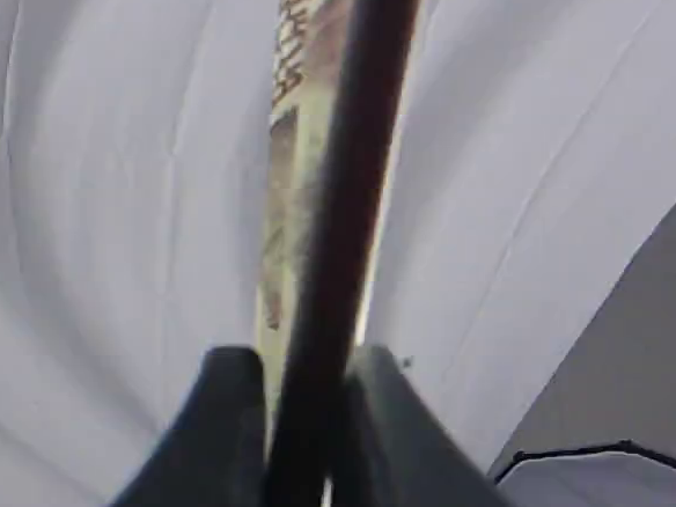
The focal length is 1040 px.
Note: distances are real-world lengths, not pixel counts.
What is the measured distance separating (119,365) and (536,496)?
108.3 centimetres

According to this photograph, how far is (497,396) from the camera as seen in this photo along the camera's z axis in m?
2.018

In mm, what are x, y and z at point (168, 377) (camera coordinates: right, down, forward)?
(-293, 214, 1809)

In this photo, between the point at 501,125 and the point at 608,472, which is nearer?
the point at 501,125

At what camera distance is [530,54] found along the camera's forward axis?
1.382 metres

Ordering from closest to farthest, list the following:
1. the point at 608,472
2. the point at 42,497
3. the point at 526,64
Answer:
1. the point at 526,64
2. the point at 42,497
3. the point at 608,472

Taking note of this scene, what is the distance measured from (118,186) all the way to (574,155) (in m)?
0.669

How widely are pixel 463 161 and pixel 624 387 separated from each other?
203.8cm

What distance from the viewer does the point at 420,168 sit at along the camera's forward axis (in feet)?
4.899

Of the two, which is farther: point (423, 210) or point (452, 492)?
point (423, 210)

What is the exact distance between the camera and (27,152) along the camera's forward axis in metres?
1.468

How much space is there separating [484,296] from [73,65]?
2.535ft

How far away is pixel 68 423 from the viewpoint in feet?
6.112

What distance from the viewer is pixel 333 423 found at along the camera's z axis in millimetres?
101

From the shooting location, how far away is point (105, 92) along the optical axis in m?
1.412

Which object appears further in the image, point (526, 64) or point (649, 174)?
point (649, 174)

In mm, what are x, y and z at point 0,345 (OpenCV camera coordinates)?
(-560, 153, 1722)

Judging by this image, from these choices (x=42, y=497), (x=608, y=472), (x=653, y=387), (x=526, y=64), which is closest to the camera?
(x=526, y=64)

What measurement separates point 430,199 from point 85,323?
1.990 ft

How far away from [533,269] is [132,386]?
0.708 metres

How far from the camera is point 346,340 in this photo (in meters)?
0.108

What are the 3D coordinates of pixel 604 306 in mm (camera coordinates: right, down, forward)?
(472, 91, 1900)

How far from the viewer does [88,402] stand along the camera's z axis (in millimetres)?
1831
